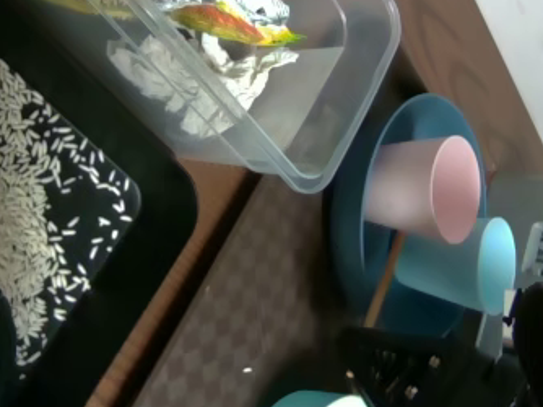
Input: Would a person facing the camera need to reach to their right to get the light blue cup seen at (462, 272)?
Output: No
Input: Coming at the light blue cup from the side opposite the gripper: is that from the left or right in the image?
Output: Right
